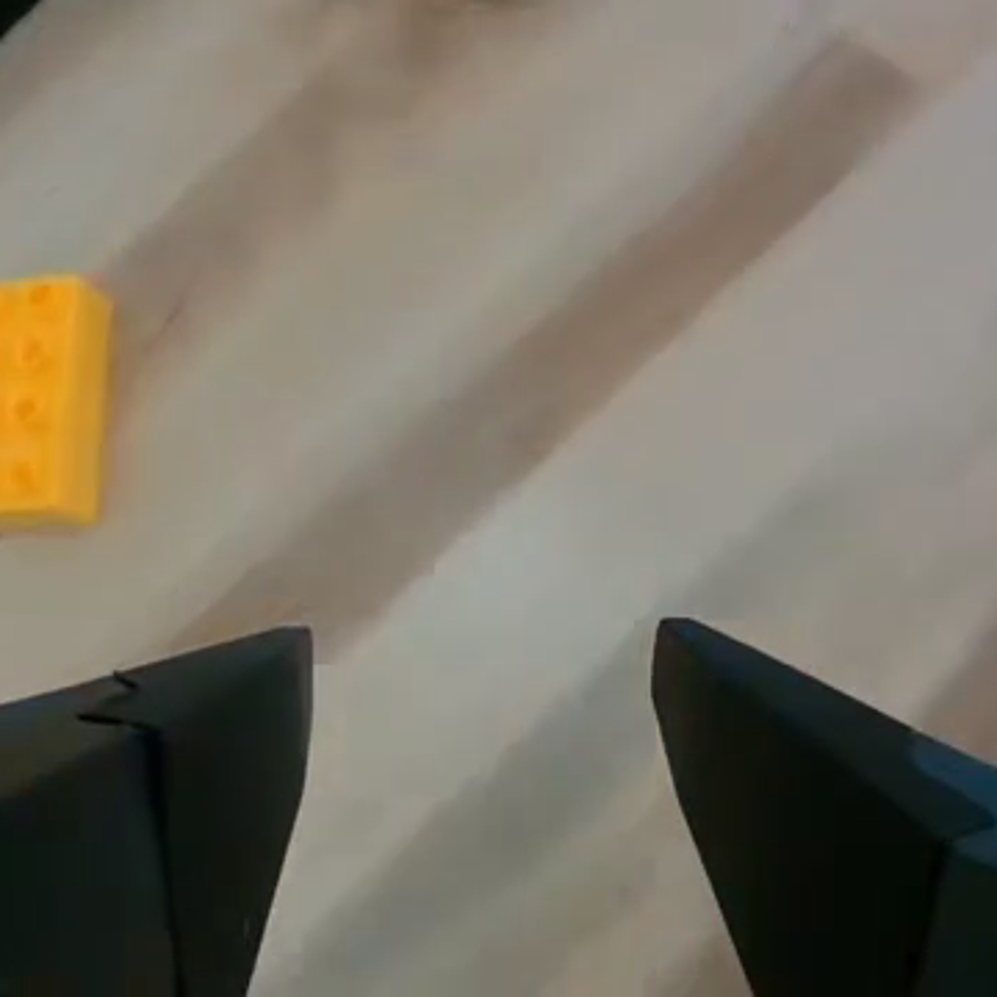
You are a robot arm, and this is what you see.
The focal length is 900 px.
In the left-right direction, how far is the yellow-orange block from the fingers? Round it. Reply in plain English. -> 11 centimeters to the left or so.
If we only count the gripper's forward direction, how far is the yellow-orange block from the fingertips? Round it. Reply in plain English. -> Still 14 centimeters.
